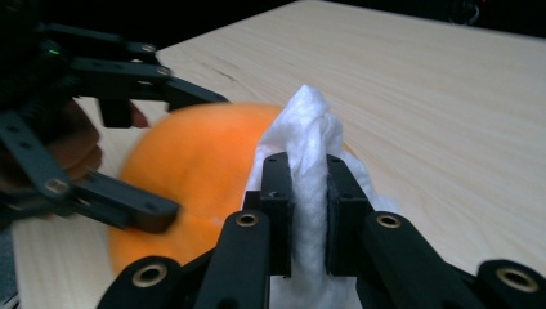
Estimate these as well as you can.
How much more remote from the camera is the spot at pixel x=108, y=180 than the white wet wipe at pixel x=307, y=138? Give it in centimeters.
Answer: The spot at pixel x=108, y=180 is 2.5 centimeters farther back.
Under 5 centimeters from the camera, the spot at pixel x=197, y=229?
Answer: Nope.
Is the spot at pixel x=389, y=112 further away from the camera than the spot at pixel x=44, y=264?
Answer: Yep.
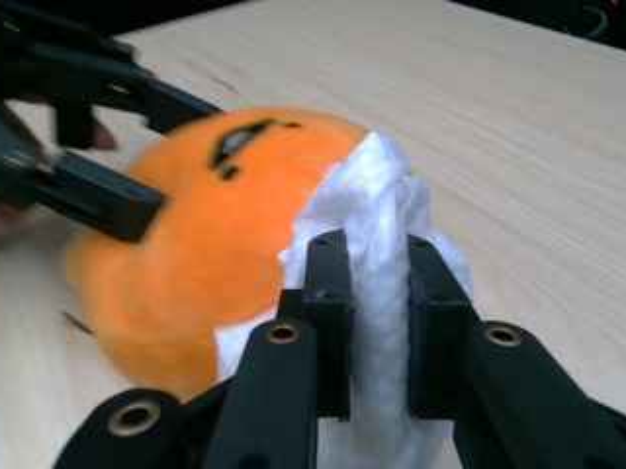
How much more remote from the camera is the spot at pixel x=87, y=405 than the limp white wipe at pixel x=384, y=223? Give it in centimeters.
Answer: The spot at pixel x=87, y=405 is 8.7 centimeters farther back.
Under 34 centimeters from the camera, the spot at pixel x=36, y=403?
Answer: Yep.
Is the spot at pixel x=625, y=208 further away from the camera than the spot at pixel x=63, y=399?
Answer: Yep.
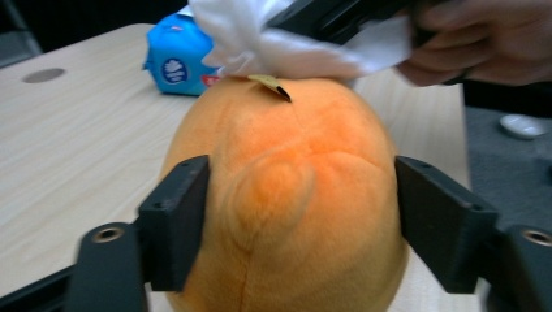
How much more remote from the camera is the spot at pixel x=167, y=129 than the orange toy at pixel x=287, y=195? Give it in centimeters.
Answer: The spot at pixel x=167, y=129 is 20.6 centimeters farther back.
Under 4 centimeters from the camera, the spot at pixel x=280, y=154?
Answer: Nope.
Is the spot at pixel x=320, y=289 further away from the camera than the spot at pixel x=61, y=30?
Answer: Nope.
